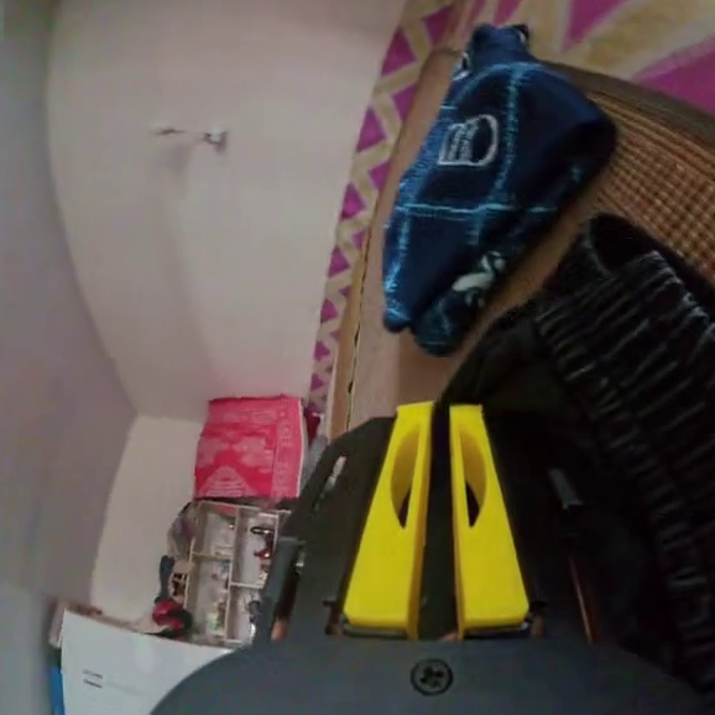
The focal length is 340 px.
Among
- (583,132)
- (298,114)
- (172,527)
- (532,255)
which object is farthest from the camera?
(172,527)

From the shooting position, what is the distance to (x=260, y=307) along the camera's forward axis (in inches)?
121.55

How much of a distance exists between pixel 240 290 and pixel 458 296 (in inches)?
112.92

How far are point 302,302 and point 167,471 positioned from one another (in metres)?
2.470

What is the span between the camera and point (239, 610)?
297.6cm

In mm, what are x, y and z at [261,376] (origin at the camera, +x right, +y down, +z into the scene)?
(-1040, 187, 3763)

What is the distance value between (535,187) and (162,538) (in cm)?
417.8

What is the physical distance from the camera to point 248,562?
329.0 centimetres

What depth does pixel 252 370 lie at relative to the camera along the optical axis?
3.695m

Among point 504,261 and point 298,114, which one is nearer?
point 504,261

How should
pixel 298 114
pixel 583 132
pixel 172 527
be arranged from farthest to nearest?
pixel 172 527 → pixel 298 114 → pixel 583 132

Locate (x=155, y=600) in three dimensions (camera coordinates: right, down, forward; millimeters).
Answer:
(-2189, 2262, 2708)

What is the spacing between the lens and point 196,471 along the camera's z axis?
3568 mm

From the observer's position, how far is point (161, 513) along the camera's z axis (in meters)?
3.306

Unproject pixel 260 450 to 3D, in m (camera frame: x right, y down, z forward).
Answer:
(-1.076, 0.969, 3.670)

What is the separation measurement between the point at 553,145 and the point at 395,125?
219.4cm

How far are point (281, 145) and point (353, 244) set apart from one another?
35.40 inches

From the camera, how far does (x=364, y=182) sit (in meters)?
2.284

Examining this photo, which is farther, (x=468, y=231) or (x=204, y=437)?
(x=204, y=437)

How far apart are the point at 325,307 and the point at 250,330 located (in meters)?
0.779

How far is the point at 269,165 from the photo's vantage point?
219.8 cm

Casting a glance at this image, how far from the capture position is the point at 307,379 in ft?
12.491

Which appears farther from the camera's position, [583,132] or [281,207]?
[281,207]
